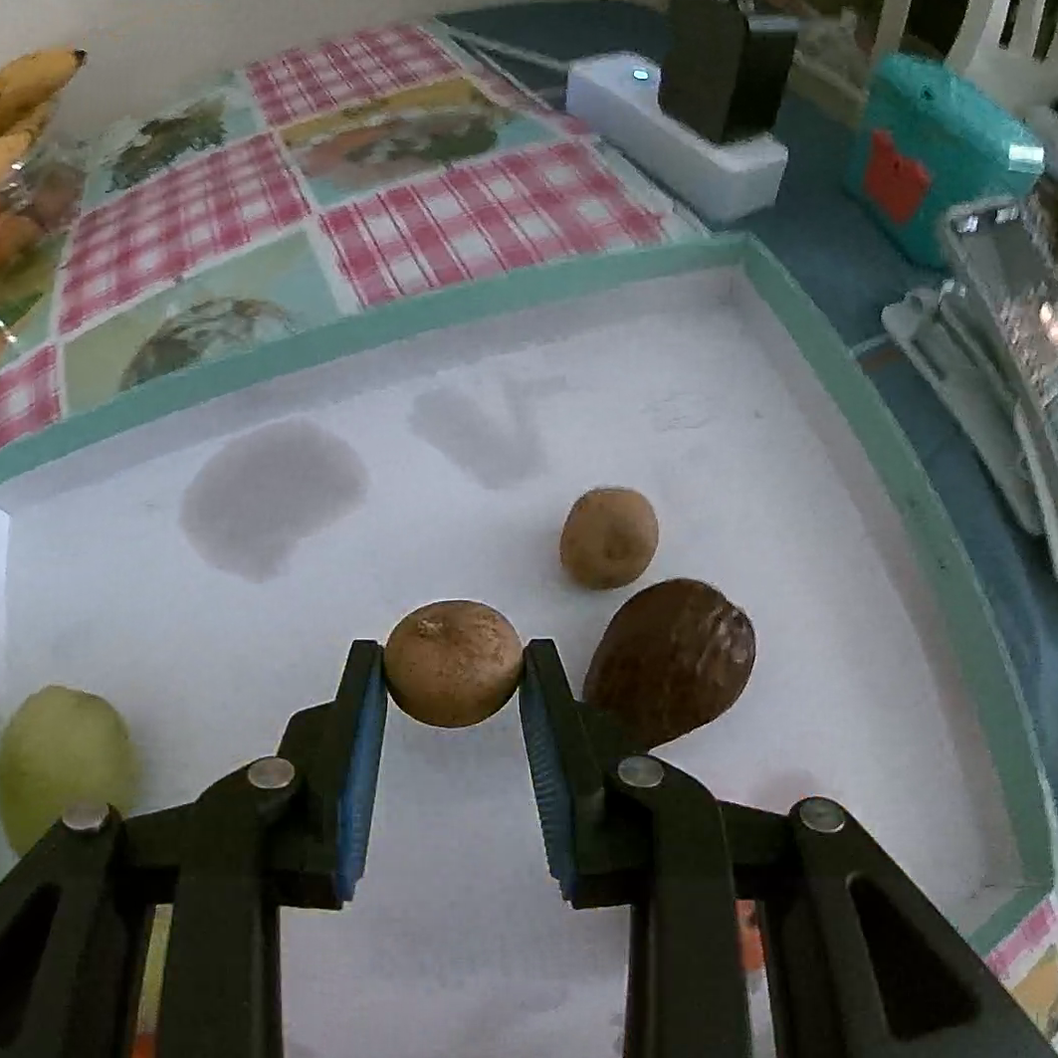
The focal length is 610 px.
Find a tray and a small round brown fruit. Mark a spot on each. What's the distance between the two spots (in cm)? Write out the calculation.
Tray: pixel (186, 552), depth ≈ 17.4 cm
Small round brown fruit: pixel (451, 660), depth ≈ 10.4 cm
Gap in the image plane ≈ 8.1 cm
Depth gap = 17.4 - 10.4 = 7.0 cm
Straight-line distance = sqrt(gap in the image plane^2 + depth gap^2) = sqrt(8.1^2 + 7.0^2) = 10.7 cm
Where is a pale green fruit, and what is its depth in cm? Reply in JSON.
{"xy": [64, 754], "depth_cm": 11.6}
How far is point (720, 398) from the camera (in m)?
0.181
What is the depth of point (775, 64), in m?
0.170
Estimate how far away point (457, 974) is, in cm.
11.7
